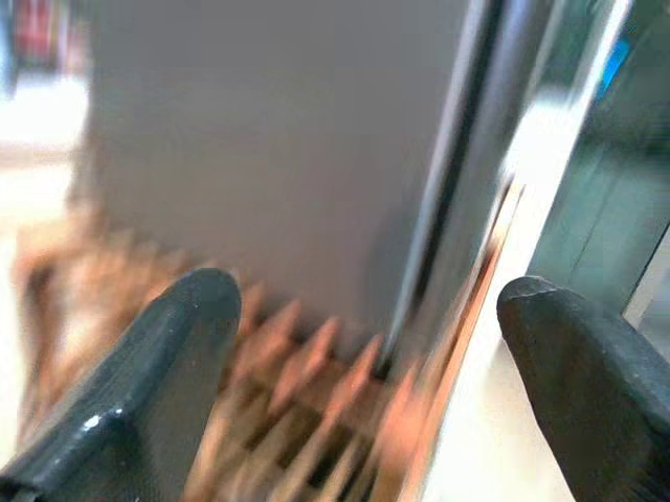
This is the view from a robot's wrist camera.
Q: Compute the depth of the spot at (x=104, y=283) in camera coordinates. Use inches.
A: The spot at (x=104, y=283) sits about 18.5 in away.
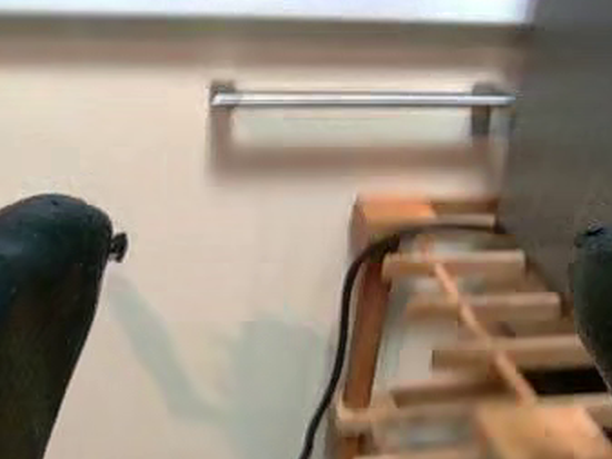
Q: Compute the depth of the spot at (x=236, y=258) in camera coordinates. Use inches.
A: The spot at (x=236, y=258) sits about 20.0 in away.
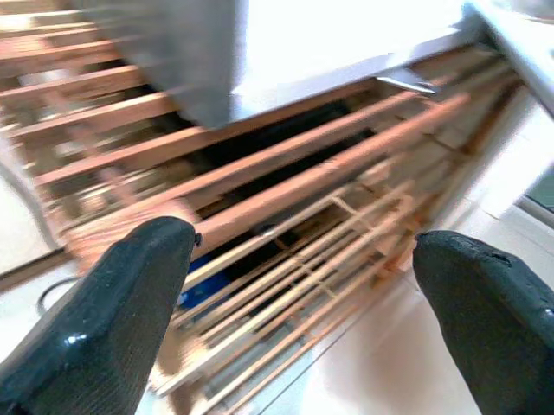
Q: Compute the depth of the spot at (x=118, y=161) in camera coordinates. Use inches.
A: The spot at (x=118, y=161) sits about 7.8 in away.
